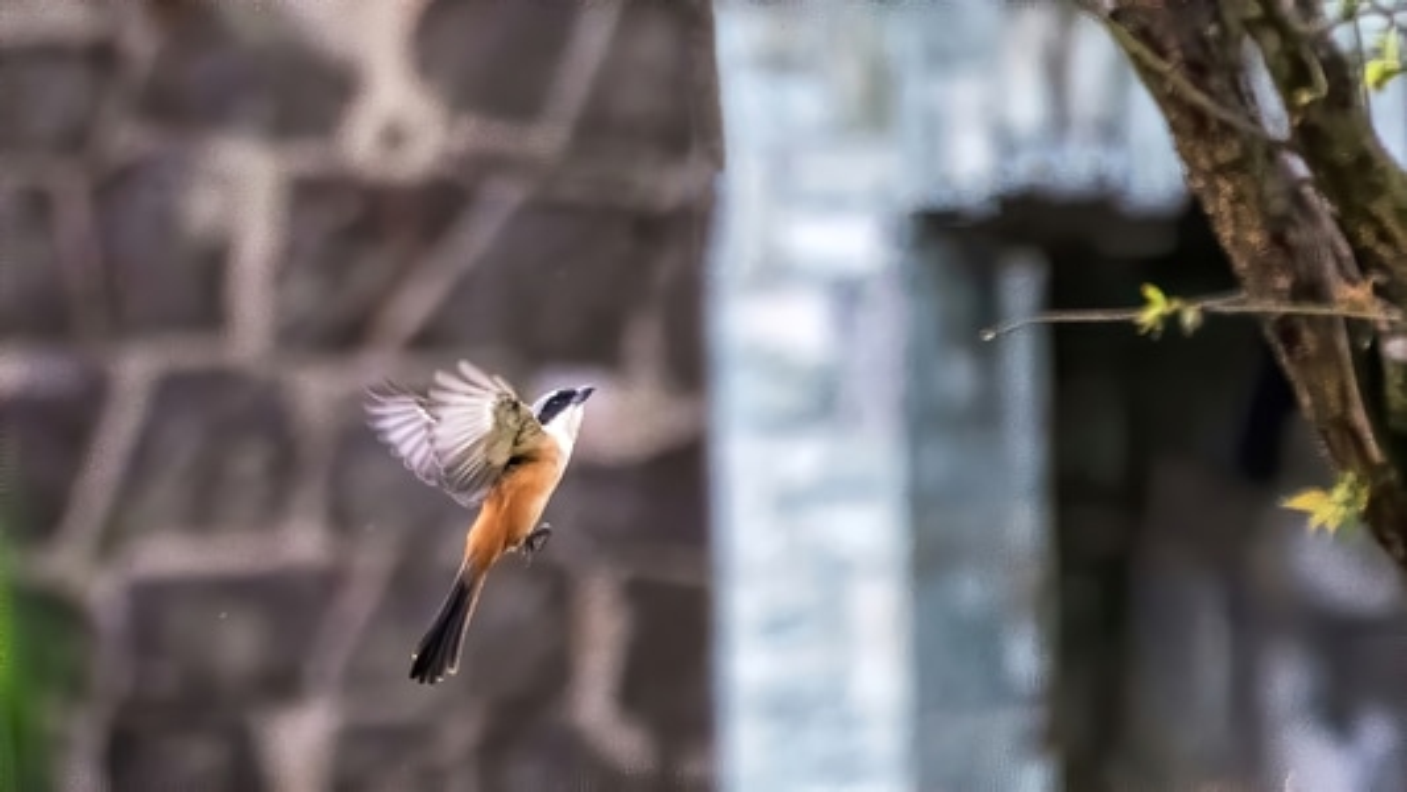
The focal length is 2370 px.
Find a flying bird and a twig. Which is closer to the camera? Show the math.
Flying bird: pixel (479, 476), depth ~ 184.8 cm
Twig: pixel (1194, 307), depth ~ 143.5 cm
Comparison: 143.5 < 184.8
Closer: twig
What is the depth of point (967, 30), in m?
1.94
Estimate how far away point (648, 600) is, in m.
2.00
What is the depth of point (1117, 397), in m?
2.03
